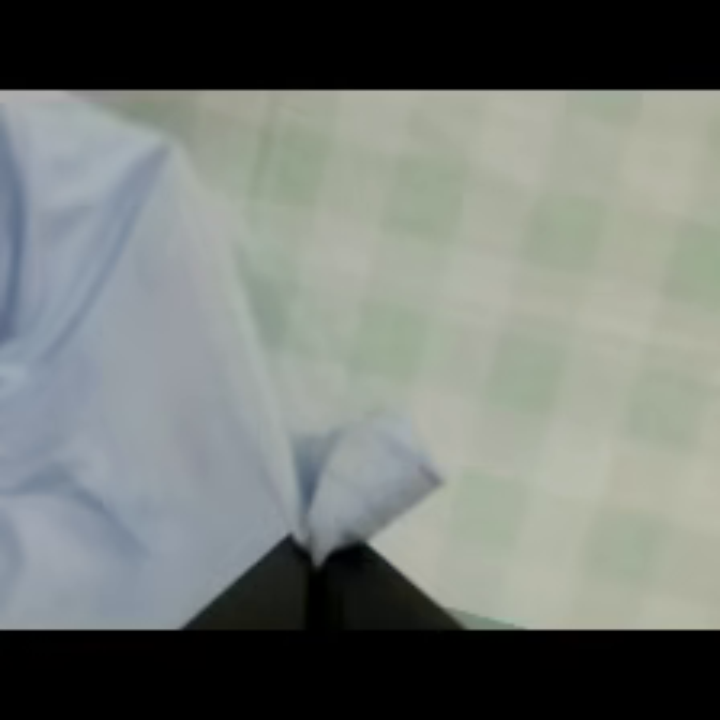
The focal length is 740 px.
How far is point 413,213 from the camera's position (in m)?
0.409

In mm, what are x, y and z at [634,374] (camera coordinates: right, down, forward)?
(179, -14, 411)

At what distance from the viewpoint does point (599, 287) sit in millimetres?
406

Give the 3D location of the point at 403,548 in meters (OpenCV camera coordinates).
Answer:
(0.053, 0.087, 0.433)

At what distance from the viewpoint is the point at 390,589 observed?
0.148m

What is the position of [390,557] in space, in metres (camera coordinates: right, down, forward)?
(0.046, 0.093, 0.433)

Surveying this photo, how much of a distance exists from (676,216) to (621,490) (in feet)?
0.500

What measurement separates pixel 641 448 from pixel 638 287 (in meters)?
0.090

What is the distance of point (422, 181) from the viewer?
40.6 cm

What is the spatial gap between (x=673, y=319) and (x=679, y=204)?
62 millimetres

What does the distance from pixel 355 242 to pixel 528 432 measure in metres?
0.146

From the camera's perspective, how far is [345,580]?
0.155 m

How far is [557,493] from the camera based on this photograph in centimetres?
42.1

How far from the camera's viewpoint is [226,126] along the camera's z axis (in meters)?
0.411

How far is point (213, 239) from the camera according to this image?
1.356ft

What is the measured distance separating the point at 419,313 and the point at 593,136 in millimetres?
130

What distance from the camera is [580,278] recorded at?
0.406m

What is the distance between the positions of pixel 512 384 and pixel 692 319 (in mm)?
101
